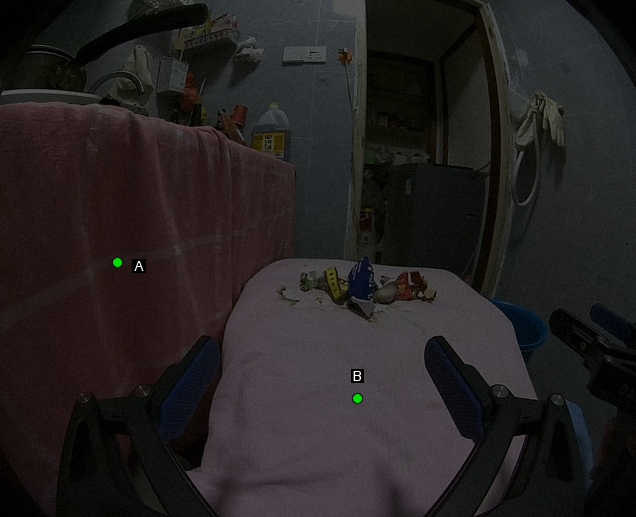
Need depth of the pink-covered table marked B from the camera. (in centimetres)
20.8

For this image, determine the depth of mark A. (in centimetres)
13.7

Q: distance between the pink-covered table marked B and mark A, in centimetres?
23.9

